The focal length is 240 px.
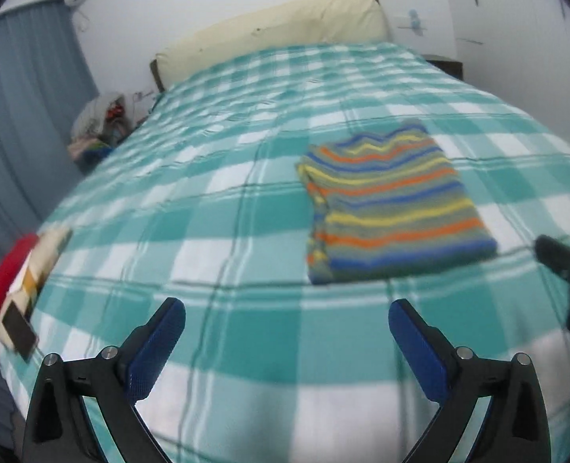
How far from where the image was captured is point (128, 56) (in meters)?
1.340

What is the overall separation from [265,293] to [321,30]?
161.0 cm

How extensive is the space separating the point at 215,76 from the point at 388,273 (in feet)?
5.013

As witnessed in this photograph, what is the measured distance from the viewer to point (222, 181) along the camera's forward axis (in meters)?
0.395

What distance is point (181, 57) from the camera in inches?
50.80

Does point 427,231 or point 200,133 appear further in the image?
point 200,133

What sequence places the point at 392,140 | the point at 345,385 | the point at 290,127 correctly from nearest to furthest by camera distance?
the point at 345,385, the point at 392,140, the point at 290,127

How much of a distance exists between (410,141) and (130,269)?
45.0cm

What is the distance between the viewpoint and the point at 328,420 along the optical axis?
0.416 feet

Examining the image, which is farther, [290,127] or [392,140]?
[290,127]

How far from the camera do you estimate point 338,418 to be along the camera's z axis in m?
0.126

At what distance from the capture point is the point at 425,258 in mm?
190

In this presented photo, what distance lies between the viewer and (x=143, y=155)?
29.87 inches

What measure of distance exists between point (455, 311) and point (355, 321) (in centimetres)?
8.6

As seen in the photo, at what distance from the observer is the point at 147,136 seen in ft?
3.390

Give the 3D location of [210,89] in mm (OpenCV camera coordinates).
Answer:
(-435, -828, 1200)

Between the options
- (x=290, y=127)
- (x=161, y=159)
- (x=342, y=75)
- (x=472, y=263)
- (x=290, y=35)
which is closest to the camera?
(x=472, y=263)

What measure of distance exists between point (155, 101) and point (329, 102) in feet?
4.994

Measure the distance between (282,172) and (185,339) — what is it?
0.871ft

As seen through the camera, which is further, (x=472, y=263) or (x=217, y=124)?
(x=217, y=124)

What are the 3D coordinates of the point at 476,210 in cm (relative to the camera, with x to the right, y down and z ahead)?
(20.3, -2.2, 20.0)

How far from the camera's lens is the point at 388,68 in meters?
0.811

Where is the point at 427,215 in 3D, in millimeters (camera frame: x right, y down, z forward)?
(148, -17, 222)
